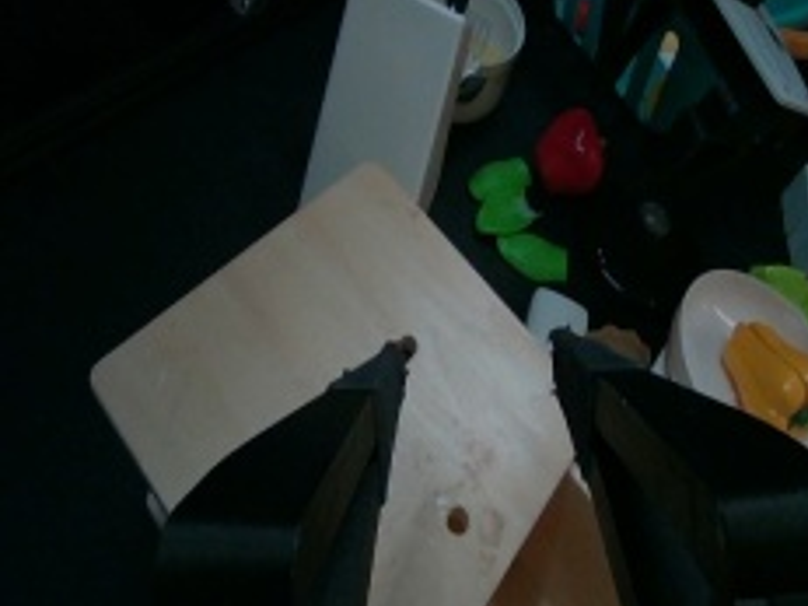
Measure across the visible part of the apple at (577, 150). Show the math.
True size ≈ 5.1 cm
Edge pixels: (536, 150), (603, 150)
Size in the image = 603 - 536 = 67 px
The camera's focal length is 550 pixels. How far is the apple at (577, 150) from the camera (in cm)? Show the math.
Depth = focal length · true size / size in the image = 550 · 5.1 / 67 = 41.9 cm
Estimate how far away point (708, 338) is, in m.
0.340
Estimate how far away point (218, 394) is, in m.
0.201
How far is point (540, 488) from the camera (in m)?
0.212
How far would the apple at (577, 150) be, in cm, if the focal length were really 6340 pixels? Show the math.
Depth = focal length · true size / size in the image = 6340 · 5.1 / 67 = 482.6 cm
